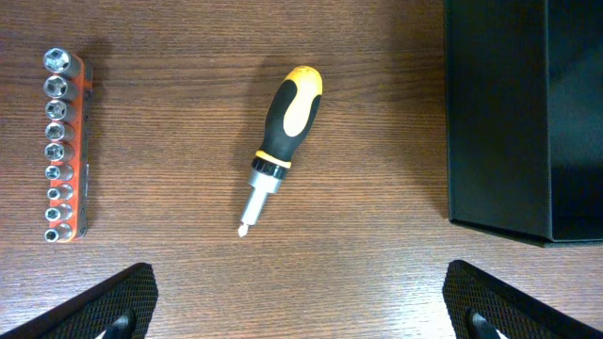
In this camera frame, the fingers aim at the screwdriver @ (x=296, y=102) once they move up.
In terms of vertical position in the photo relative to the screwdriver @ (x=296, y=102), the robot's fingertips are further down.
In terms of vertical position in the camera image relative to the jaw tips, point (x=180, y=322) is further down.
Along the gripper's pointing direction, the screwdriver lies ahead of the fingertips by 0.12 m.
